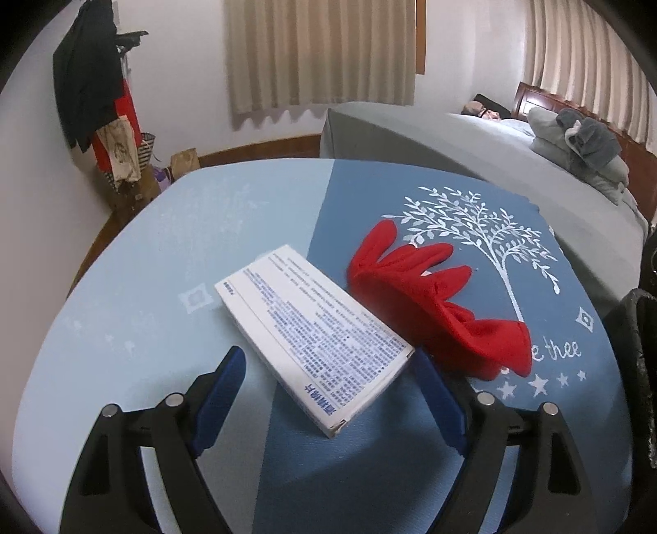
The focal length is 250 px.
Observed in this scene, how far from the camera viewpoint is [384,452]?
100 mm

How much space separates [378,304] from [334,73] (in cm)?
204.6

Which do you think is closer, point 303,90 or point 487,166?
point 487,166

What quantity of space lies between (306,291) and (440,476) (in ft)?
0.40

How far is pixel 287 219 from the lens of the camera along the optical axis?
0.24 m

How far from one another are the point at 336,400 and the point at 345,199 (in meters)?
0.22

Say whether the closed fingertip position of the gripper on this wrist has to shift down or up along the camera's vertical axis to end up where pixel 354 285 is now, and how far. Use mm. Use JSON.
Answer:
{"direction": "up", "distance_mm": 31}

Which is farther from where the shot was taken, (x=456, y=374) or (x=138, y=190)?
(x=138, y=190)

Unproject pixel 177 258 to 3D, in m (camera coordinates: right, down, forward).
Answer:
(-0.141, -0.020, 0.205)

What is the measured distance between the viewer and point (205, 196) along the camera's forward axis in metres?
0.29

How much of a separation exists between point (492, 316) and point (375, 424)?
0.12 metres

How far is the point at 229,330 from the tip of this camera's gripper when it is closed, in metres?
0.07

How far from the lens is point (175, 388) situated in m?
0.12

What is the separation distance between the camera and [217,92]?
1.31 meters

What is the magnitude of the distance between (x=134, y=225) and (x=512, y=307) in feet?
1.40

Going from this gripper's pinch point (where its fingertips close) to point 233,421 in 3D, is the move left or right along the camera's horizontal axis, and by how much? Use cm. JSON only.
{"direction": "left", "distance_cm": 5.0}

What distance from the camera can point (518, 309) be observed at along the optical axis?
0.16 m

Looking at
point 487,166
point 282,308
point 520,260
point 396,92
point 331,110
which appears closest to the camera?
point 282,308

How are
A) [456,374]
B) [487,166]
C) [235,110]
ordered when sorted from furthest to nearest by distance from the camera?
[235,110] > [487,166] > [456,374]

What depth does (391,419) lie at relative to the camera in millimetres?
113

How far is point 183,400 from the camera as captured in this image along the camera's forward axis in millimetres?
67

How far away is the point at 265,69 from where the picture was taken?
125.7cm

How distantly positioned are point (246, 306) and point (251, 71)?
1.92m

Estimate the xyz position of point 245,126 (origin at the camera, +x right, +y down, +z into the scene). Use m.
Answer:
(-0.635, -1.169, 1.587)

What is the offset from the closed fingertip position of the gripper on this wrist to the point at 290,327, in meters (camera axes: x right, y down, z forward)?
(-0.018, -0.012, -0.012)

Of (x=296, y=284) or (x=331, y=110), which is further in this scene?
(x=331, y=110)

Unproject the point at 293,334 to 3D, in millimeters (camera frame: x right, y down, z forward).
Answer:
(-17, 25, 116)
